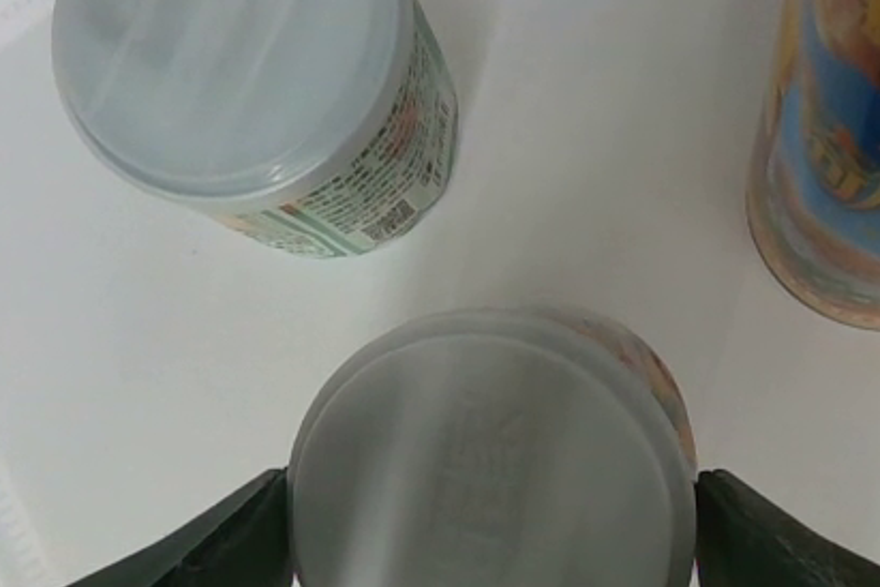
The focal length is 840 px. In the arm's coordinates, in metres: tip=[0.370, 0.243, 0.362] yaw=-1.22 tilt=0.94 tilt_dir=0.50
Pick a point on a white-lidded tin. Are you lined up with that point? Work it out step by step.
White-lidded tin: pixel (249, 63)
Where the gripper would land if it went straight down: (494, 465)
Error right in the image ≈ -0.041 m
Error up in the image ≈ 0.071 m
Image right, in the arm's axes = (cos(yaw), sin(yaw)) = (cos(-1.22), sin(-1.22)) = (0.344, -0.939)
Image up, in the arm's axes = (-sin(yaw), cos(yaw)) = (0.939, 0.344)
Move = error right × image right + error up × image up = -0.041 × (0.344, -0.939) + 0.071 × (0.939, 0.344) = (0.053, 0.063) m
Target = tip + move = (0.370, 0.243) + (0.053, 0.063) = (0.423, 0.306) m
Length of the move = √(0.053² + 0.063²) = 0.082 m
Lined up (within 0.02 m)? 0.082 ≥ 0.02, so no
